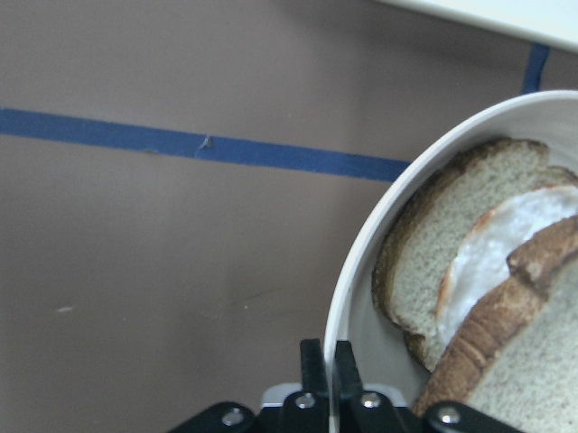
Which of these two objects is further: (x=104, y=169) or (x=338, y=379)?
(x=104, y=169)

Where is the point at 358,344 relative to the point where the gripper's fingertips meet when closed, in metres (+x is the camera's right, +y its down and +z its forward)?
(0.017, -0.002, 0.025)

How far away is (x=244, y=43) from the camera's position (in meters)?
0.167

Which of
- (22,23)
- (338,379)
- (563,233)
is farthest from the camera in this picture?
(563,233)

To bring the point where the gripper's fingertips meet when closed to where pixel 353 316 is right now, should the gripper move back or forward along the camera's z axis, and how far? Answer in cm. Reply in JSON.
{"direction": "forward", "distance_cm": 2.4}

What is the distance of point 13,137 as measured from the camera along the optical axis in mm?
161

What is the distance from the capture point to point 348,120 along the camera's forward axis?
0.179m

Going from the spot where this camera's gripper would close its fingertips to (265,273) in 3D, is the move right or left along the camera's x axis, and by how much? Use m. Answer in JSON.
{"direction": "left", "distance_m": 0.024}

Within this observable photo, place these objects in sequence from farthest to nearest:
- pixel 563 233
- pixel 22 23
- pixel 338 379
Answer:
pixel 563 233, pixel 22 23, pixel 338 379

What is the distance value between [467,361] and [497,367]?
12 mm

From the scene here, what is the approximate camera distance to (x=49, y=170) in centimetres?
16.5

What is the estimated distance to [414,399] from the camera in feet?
0.656

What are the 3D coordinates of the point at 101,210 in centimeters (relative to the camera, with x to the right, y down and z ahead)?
(-7.7, -0.3, 17.0)

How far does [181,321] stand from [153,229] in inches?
1.69

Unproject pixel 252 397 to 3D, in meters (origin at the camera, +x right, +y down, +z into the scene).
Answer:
(-0.018, 0.084, 0.196)

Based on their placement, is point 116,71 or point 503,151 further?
point 503,151

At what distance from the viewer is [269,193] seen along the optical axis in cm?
18.0

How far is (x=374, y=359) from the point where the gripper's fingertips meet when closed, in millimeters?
40

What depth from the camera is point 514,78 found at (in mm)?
186

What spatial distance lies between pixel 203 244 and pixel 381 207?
0.255 ft

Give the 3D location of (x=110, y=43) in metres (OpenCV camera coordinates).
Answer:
(-0.069, -0.067, 0.160)

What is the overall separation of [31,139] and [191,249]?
75 millimetres

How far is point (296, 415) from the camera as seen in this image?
10.8cm

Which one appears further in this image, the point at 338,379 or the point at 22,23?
the point at 22,23

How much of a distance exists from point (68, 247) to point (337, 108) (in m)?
0.125

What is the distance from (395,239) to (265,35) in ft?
0.326

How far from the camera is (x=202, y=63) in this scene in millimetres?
166
